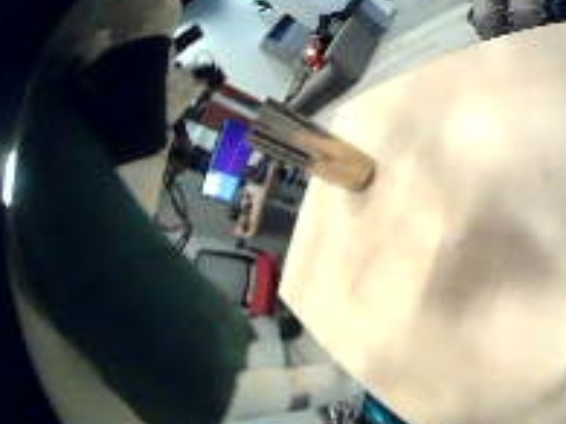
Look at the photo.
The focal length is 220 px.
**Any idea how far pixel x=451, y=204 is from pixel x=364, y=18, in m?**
approx 3.48 m

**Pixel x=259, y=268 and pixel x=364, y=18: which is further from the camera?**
Pixel x=364, y=18 sits farther back.

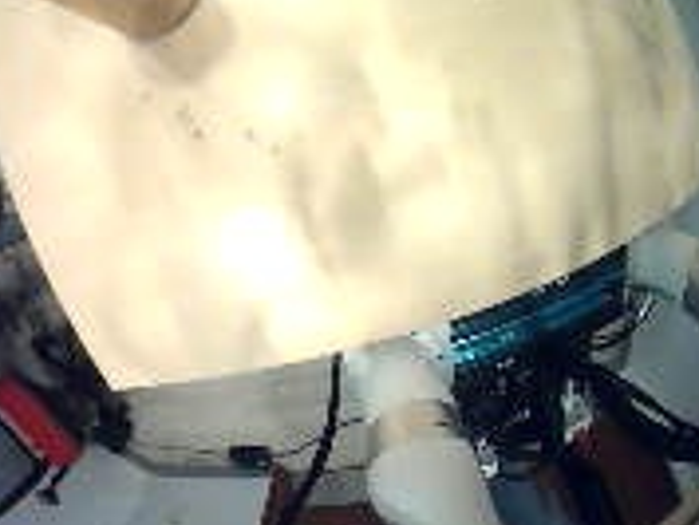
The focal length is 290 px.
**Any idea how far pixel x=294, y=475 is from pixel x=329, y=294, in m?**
approx 1.69 m

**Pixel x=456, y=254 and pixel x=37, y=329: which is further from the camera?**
Pixel x=37, y=329 sits farther back.

